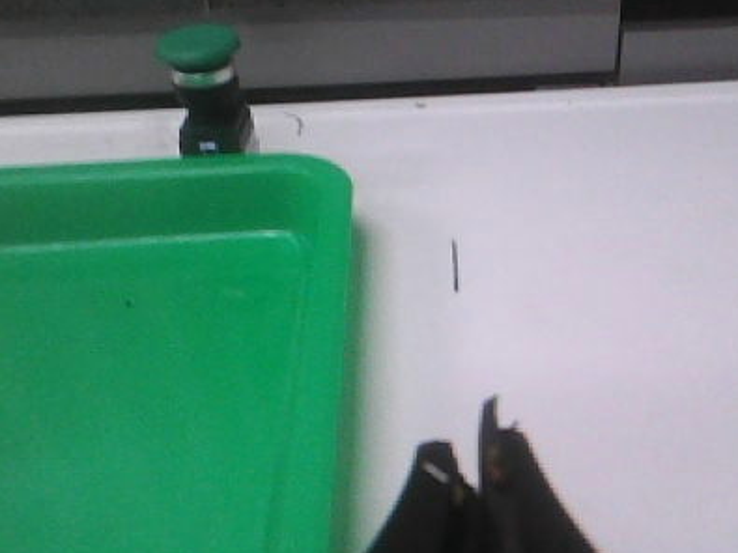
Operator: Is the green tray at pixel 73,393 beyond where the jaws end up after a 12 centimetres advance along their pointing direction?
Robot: yes
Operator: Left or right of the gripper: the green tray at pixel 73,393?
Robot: That's left.
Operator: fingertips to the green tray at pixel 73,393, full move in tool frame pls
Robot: You'd move 14.3 centimetres left, 9.2 centimetres down and 19.6 centimetres forward.
